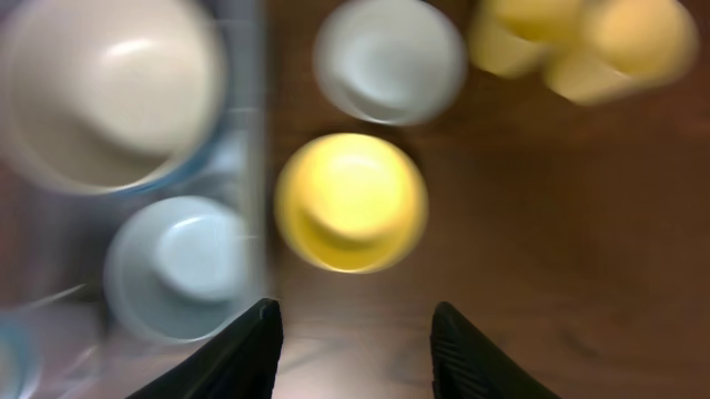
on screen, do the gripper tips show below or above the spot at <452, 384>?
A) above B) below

A)

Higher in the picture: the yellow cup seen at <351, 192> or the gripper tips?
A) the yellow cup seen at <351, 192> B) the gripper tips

A)

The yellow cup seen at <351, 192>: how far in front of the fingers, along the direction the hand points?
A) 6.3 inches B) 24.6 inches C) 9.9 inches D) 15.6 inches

C)

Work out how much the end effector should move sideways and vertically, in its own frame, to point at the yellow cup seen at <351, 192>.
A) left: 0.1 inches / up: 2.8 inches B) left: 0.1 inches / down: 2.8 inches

B)

